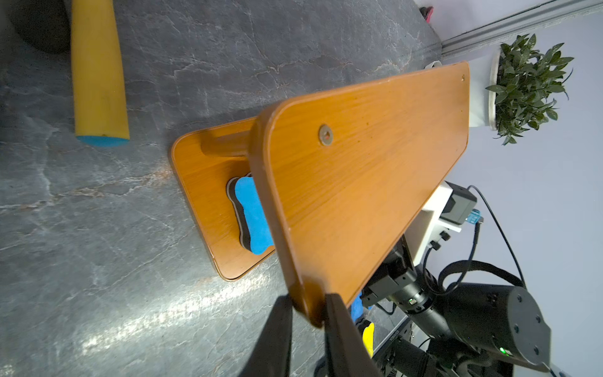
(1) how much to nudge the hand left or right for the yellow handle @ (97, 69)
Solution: left: 4.8 in
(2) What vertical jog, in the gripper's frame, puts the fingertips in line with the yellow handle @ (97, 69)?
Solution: up: 3.5 in
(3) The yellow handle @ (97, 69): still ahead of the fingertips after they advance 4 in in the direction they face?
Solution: nope
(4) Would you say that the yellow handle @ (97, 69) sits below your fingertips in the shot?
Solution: nope
